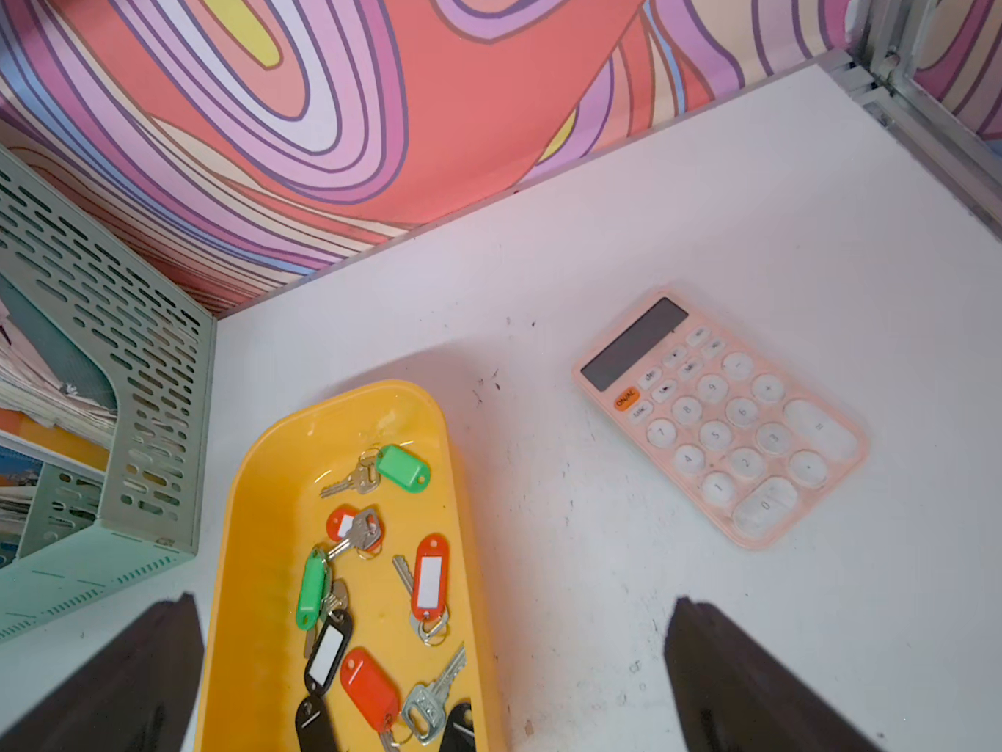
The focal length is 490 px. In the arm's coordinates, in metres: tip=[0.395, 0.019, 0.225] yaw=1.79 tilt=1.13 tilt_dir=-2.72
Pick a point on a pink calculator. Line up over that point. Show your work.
Pink calculator: at (721, 418)
Going straight down, the gripper lands at: (602, 700)
Error right in the image: about 0.093 m
Error up in the image: about 0.128 m
Image right, in the arm's axes = (cos(yaw), sin(yaw)) = (cos(1.79), sin(1.79)) = (-0.217, 0.976)
Image up, in the arm's axes = (-sin(yaw), cos(yaw)) = (-0.976, -0.217)
Move = error right * image right + error up * image up = 0.093 * (-0.217, 0.976) + 0.128 * (-0.976, -0.217) = (-0.145, 0.063) m
Target = tip + move = (0.395, 0.019) + (-0.145, 0.063) = (0.250, 0.082) m
Length of the move = sqrt((-0.145)^2 + 0.063^2) = 0.158 m
Lined up already (within 0.02 m)? 0.158 >= 0.02, so no
